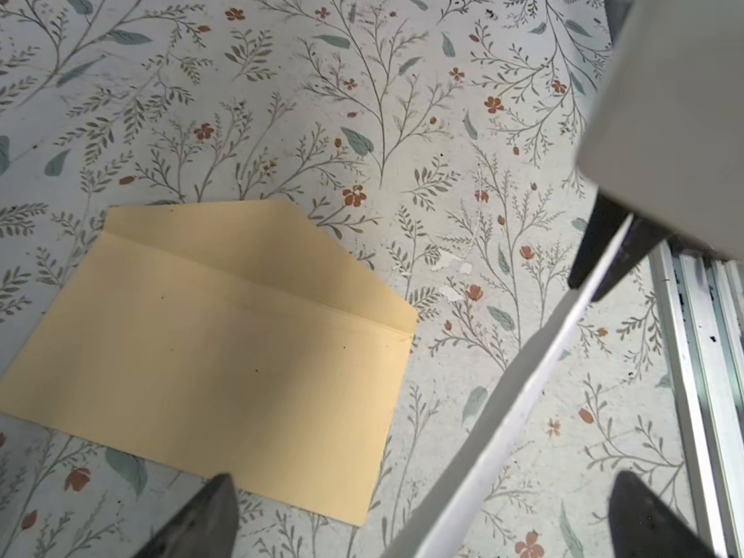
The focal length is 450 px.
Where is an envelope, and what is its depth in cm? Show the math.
Pixel: (216, 352)
Edges: (67, 283), (400, 388)
Size in pixels = √((400 − 67)² + (388 − 283)²) = 349 px
True size ≈ 21.9 cm
Distance from the camera = focal length × true size ÷ size in pixels = 450 × 21.9 ÷ 349 = 28.2 cm
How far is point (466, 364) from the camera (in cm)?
30.6
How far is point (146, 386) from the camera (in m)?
0.264
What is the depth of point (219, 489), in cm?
8.8
